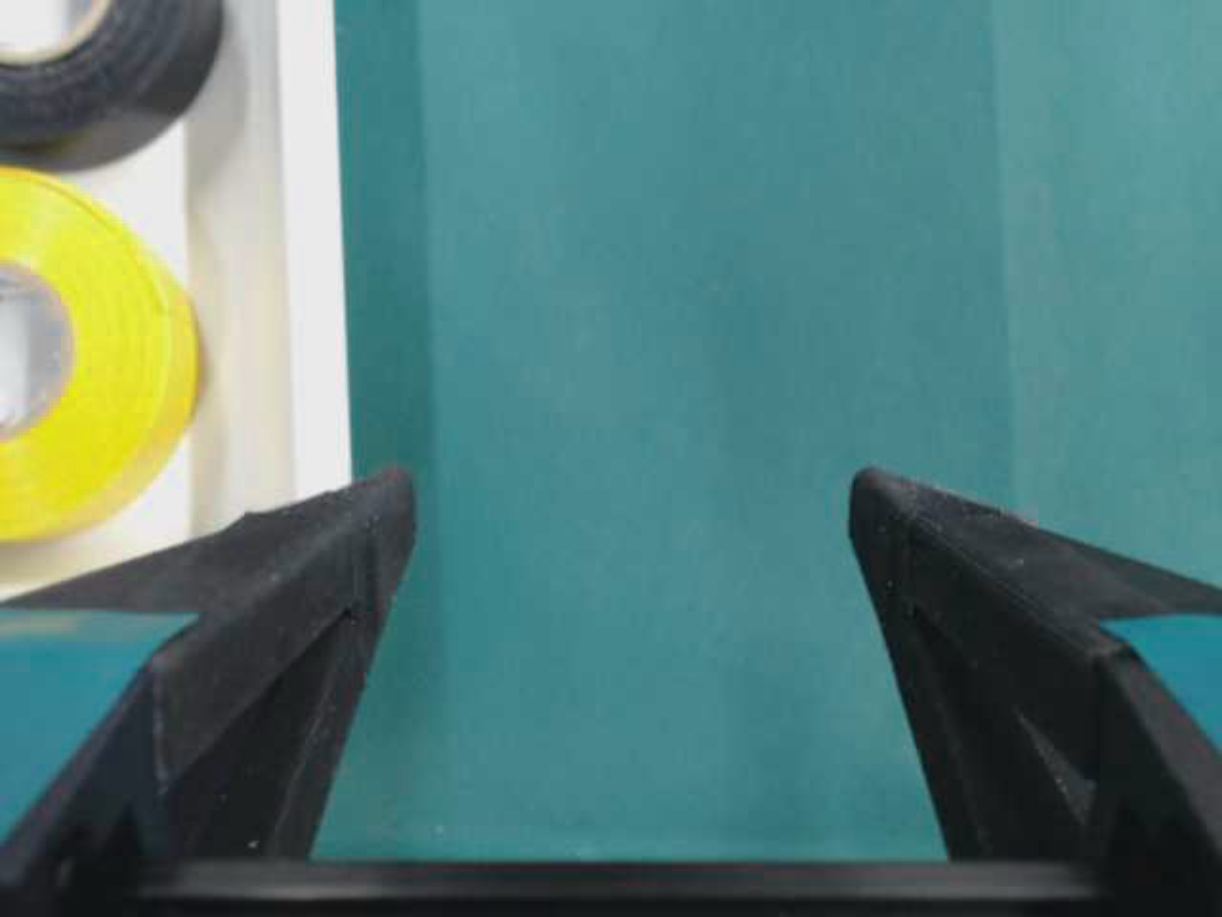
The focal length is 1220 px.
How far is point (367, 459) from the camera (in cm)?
25.7
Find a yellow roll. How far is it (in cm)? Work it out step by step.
Location: (111, 428)
Edges: (99, 205), (99, 520)
Size in the image = 520 - 205 = 315 px
Actual size ≈ 6.3 cm
Depth = focal length × actual size / size in the image = 1220 × 6.3 / 315 = 24.4 cm
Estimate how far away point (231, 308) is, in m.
0.260
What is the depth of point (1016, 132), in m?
0.267
